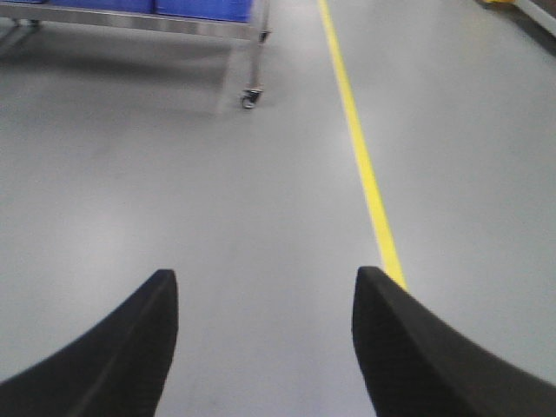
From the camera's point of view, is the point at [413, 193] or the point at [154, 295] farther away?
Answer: I think the point at [413, 193].
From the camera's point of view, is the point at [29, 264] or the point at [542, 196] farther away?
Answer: I think the point at [542, 196].
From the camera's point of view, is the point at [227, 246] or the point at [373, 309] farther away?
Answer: I think the point at [227, 246].
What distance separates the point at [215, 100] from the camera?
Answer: The depth is 2.08 meters.
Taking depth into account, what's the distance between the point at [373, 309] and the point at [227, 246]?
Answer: roughly 1.28 meters
